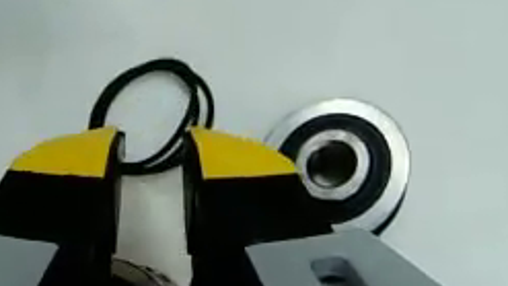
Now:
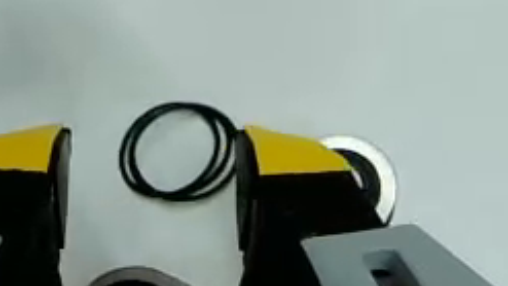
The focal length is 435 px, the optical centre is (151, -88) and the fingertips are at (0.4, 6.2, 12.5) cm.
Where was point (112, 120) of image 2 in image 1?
[80, 87]
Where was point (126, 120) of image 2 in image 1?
[98, 88]
